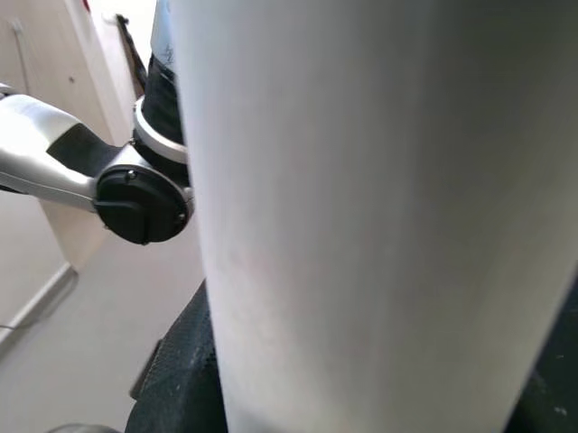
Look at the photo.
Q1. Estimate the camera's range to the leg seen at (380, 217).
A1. ~4.7 centimetres

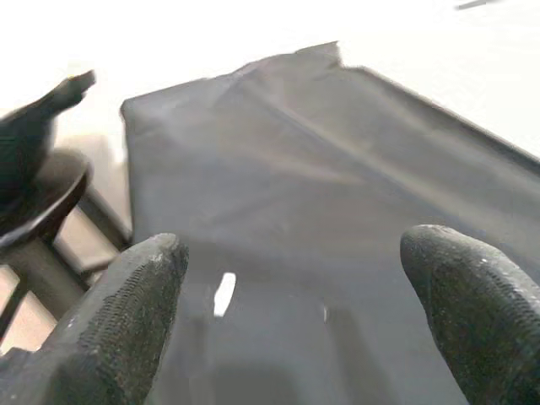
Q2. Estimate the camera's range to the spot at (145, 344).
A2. ~7.1 centimetres

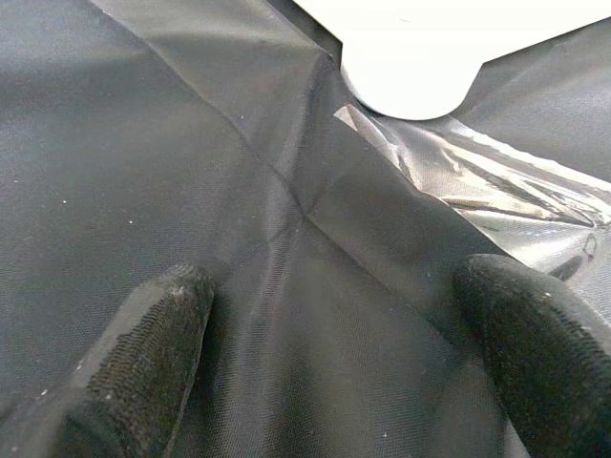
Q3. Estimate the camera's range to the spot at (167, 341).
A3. ~7.2 centimetres

